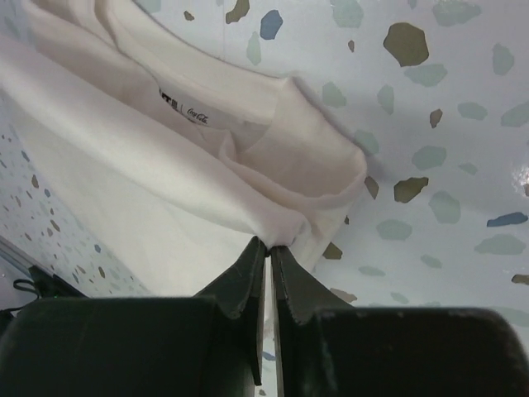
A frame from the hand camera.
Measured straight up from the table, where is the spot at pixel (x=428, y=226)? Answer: 0.0 centimetres
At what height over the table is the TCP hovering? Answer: 6.5 centimetres
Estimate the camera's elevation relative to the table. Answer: 16.8 centimetres
